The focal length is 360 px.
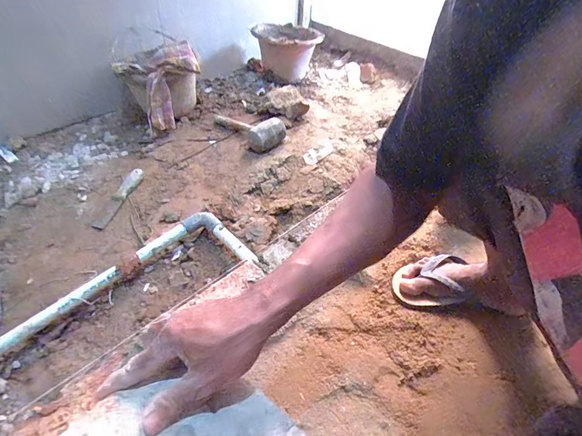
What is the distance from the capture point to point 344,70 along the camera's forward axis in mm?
1455

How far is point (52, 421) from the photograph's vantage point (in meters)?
0.468

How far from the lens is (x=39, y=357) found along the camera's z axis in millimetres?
611

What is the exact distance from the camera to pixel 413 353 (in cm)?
57.3

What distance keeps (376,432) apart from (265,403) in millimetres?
251

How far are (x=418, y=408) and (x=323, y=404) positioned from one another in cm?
13.8

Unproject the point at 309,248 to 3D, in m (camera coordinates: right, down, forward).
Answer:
(0.019, 0.030, 0.353)

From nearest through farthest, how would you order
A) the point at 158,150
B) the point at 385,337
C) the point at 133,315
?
1. the point at 385,337
2. the point at 133,315
3. the point at 158,150

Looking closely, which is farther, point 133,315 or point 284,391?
point 133,315

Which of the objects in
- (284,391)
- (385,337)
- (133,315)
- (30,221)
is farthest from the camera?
(30,221)

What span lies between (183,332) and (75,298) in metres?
0.452

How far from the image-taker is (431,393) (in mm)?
534

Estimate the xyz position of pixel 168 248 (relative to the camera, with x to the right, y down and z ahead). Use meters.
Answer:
(-0.265, 0.066, 0.767)

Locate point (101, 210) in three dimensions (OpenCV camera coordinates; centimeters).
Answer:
(-45.2, -1.8, 84.6)

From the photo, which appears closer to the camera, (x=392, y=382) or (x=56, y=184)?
(x=392, y=382)

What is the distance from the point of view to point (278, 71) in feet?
4.142

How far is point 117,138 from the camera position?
106.0 cm

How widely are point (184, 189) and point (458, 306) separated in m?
0.668

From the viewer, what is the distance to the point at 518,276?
603 mm

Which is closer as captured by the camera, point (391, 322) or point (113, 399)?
point (113, 399)

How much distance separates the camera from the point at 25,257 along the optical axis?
2.500 feet

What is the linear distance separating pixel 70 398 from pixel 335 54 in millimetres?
1446

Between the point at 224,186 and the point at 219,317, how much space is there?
626mm
